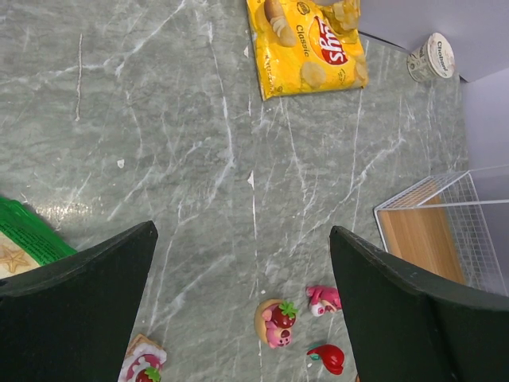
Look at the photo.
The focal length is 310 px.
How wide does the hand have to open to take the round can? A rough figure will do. 94 millimeters
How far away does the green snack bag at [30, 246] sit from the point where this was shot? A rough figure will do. 257 millimeters
